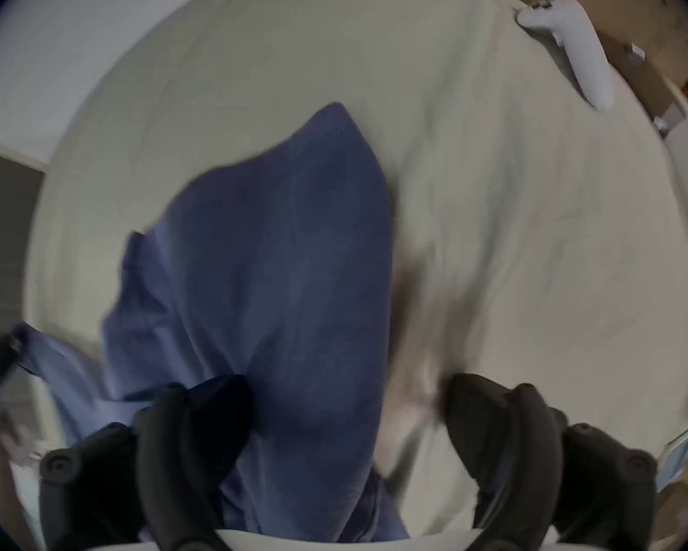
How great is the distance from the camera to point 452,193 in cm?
8.3

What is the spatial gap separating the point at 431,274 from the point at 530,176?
6.2cm

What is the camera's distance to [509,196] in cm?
7.8

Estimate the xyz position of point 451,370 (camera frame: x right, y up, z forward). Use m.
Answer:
(0.039, -0.035, 0.080)

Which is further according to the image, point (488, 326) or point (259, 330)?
point (259, 330)

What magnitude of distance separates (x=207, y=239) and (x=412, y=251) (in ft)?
0.310

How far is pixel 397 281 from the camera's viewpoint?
86mm

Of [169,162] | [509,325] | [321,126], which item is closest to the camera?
[509,325]

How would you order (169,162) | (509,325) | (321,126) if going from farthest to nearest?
(169,162)
(321,126)
(509,325)

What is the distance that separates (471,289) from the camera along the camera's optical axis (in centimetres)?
7.9

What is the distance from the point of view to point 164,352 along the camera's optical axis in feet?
0.367

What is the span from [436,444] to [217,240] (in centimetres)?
13.4

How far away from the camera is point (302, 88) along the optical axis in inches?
4.05

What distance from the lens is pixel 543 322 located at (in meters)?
0.072

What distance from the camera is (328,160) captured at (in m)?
0.095

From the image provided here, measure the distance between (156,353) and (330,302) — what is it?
115 millimetres

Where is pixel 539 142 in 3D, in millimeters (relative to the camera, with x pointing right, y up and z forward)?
(87, 59, 75)

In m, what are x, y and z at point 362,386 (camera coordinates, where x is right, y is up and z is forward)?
(0.007, -0.040, 0.082)

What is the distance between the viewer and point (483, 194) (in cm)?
8.0

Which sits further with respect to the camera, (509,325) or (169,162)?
(169,162)

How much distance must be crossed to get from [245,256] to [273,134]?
0.061 metres

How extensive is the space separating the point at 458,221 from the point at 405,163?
31 millimetres
